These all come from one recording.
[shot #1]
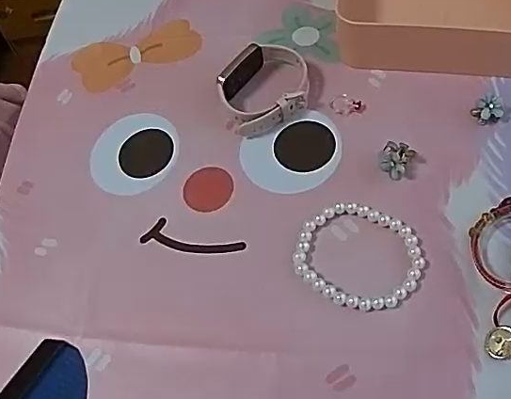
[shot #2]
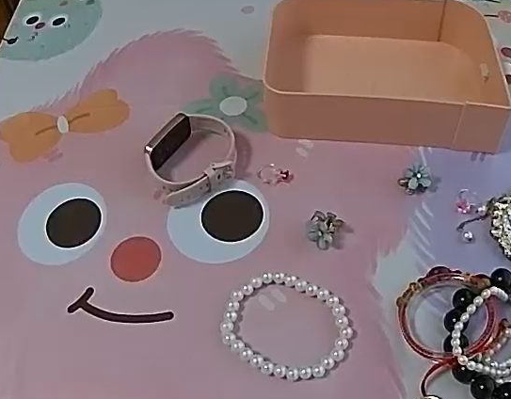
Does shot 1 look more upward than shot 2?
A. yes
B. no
B. no
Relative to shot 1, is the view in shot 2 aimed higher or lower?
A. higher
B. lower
A. higher
